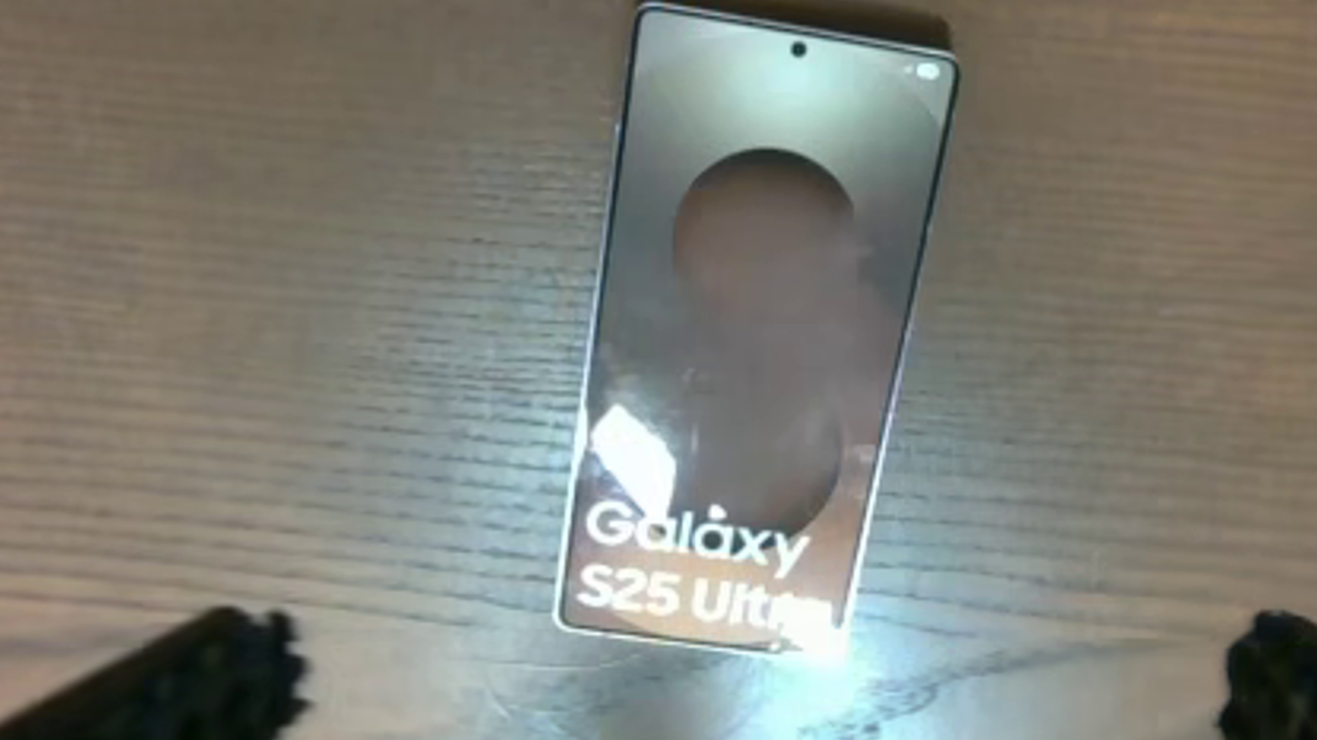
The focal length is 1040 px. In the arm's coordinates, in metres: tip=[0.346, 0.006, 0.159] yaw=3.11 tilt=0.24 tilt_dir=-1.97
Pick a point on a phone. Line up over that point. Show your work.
Phone: at (785, 128)
Going straight down, the gripper lands at: (700, 288)
Offset right in the image ≈ 0.020 m
Offset up in the image ≈ 0.039 m
Image right, in the arm's axes = (cos(yaw), sin(yaw)) = (cos(3.11), sin(3.11)) = (-1.000, 0.032)
Image up, in the arm's axes = (-sin(yaw), cos(yaw)) = (-0.032, -1.000)
Move = offset right × image right + offset up × image up = 0.020 × (-1.000, 0.032) + 0.039 × (-0.032, -1.000) = (-0.021, -0.038) m
New position = tip + move = (0.346, 0.006) + (-0.021, -0.038) = (0.325, -0.032) m
Distance to move = √((-0.021)² + (-0.038)²) = 0.043 m
Lined up before the move (within 0.02 m)? 0.043 ≥ 0.02, so no
